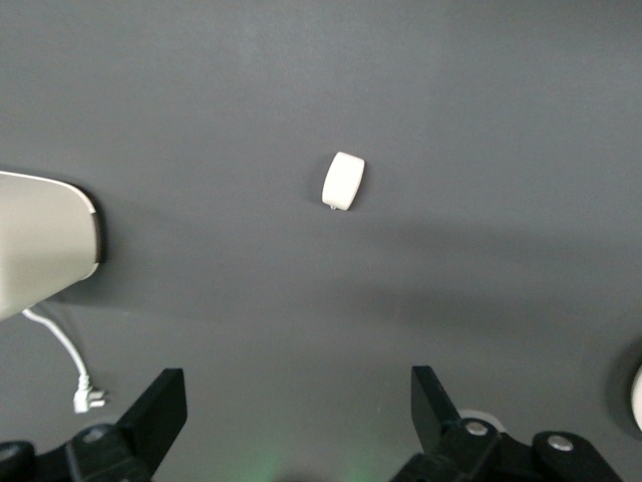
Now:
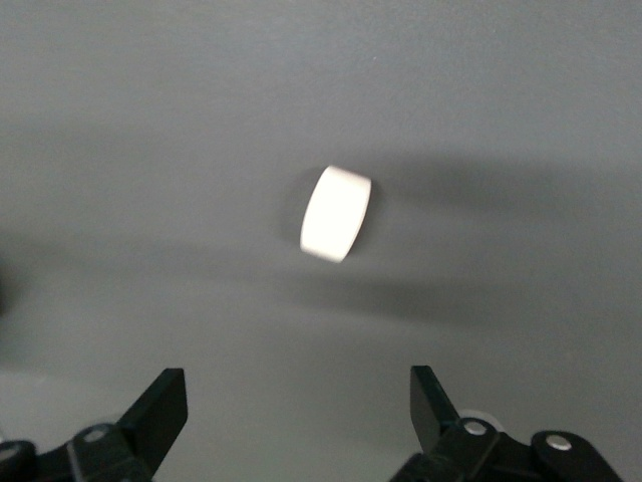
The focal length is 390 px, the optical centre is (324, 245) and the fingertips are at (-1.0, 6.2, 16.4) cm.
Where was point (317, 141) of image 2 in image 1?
[331, 134]
